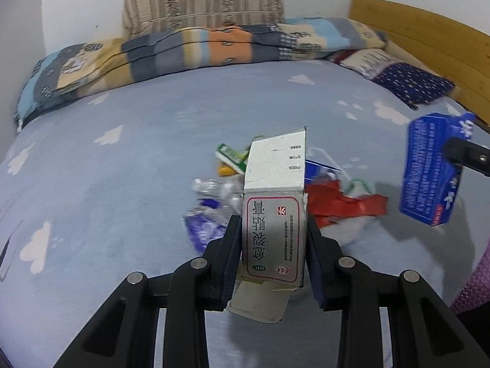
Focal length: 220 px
Q: Jaw opening for the white box?
A: 0.031 m
Q: Tell me the distance from the viewpoint to the white box.
A: 0.096 m
